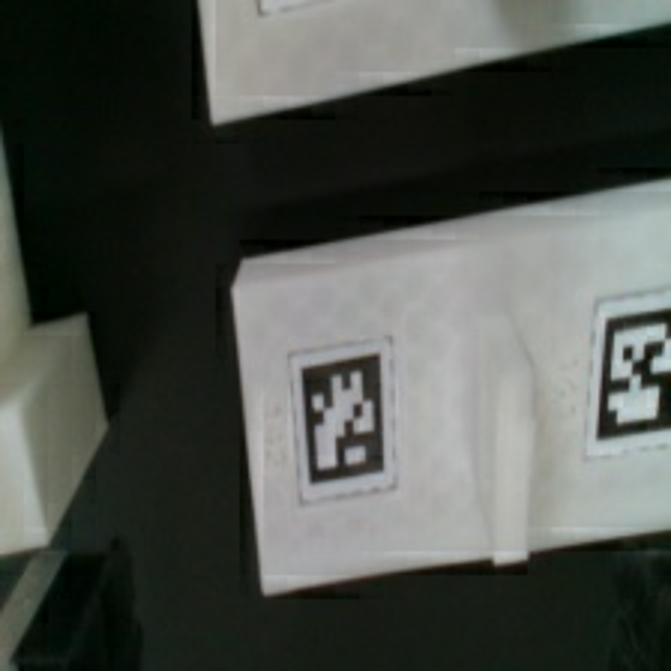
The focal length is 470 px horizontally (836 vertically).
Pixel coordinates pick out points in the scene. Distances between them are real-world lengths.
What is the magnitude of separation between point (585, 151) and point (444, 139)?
35 millimetres

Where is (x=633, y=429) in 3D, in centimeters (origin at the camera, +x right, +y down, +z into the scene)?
(7.4, 1.4, 12.1)

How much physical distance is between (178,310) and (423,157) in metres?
0.069

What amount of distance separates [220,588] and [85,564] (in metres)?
0.082

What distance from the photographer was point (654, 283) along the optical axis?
112mm

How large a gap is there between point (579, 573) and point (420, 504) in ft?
0.195

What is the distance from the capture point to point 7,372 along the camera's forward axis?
0.112 meters

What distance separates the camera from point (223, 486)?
5.54 inches

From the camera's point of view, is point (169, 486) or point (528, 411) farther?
point (169, 486)

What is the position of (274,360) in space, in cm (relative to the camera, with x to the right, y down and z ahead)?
(-1.7, 0.4, 11.8)

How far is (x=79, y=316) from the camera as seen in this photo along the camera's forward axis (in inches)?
5.00

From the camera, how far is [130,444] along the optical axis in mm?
137

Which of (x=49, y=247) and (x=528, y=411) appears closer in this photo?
(x=528, y=411)

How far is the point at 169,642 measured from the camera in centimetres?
15.3

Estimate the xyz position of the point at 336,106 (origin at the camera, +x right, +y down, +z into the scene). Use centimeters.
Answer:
(-0.1, -3.1, 11.7)

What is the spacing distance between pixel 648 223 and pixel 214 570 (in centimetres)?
12.9

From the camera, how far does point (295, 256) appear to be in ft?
0.397

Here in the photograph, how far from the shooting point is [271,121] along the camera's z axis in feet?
0.385

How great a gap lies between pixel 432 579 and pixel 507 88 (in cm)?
8.5

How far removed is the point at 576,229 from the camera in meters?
0.110
